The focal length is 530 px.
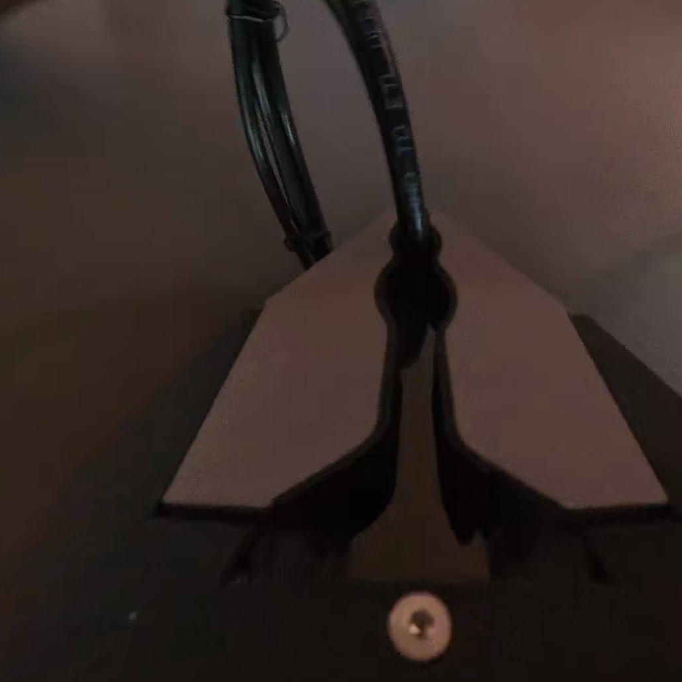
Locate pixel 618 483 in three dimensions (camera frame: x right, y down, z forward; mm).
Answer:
(36, 18, 66)

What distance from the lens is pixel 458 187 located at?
0.818 ft

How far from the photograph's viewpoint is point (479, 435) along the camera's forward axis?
0.242 feet

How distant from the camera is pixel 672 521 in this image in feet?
0.202

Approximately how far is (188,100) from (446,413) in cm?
26.5

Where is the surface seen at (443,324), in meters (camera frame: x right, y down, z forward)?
(0.021, -0.004, 0.103)

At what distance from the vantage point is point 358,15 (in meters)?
0.099

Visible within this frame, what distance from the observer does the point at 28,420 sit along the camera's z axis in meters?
0.243

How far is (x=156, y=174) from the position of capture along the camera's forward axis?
270 millimetres

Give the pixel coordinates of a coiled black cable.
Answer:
(381,68)

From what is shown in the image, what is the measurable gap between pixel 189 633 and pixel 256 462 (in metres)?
0.022

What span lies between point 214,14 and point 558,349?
12.17 inches

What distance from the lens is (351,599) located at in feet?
0.186

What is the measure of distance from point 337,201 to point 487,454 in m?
0.203

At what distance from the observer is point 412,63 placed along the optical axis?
0.274m
